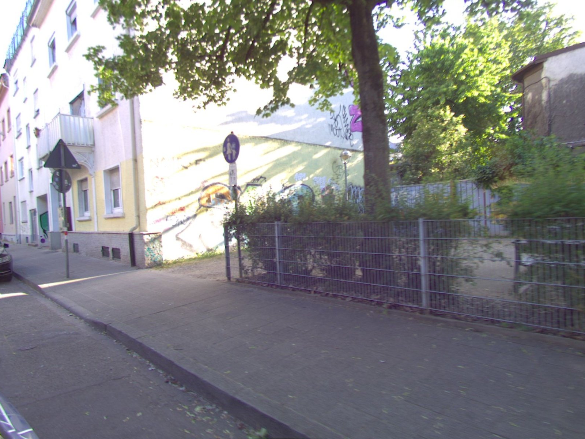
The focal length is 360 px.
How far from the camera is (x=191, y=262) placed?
33.4ft

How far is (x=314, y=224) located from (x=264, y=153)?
777 centimetres

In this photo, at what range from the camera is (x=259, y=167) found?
12677 mm

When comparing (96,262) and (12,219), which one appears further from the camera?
(12,219)

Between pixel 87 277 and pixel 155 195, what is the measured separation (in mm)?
2665

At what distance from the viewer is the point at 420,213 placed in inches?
174

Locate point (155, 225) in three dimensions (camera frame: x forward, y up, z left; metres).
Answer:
(10.02, -0.16, 3.79)

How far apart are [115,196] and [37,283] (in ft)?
14.8

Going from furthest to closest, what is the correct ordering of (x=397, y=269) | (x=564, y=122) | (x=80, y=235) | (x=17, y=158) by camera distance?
1. (x=17, y=158)
2. (x=564, y=122)
3. (x=80, y=235)
4. (x=397, y=269)

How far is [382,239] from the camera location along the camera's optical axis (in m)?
5.05

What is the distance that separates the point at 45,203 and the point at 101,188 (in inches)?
453

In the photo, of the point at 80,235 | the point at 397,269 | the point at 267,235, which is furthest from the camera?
the point at 80,235

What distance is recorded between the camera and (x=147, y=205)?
992 centimetres

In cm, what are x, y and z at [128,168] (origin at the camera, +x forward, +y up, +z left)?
(1061, 144, 483)

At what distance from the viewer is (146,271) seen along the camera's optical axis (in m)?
9.24

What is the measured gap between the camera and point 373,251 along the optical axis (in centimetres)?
480

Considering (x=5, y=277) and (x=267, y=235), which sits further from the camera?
(x=5, y=277)

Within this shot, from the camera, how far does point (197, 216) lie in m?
11.0

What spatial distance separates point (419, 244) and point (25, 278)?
10.2 meters

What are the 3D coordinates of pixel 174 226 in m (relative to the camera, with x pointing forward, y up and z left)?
(10.46, -0.20, 3.39)

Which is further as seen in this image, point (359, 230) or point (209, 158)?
point (209, 158)

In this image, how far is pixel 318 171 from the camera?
14.8 metres

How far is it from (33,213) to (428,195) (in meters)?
24.0
